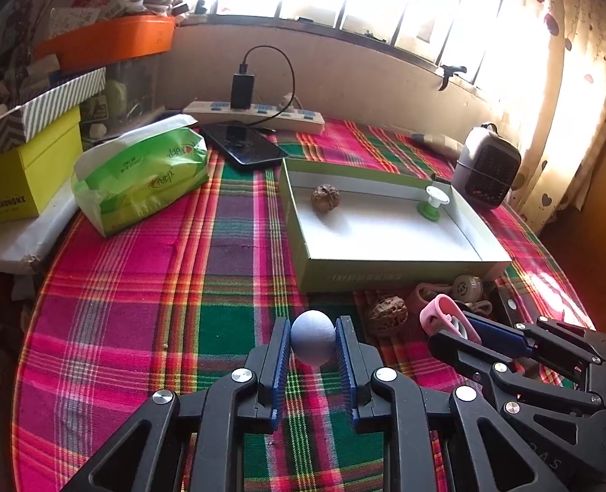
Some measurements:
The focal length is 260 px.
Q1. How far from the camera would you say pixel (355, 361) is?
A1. 8.3cm

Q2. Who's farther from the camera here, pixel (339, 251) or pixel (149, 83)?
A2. pixel (149, 83)

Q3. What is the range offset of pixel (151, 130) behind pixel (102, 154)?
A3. 2.9cm

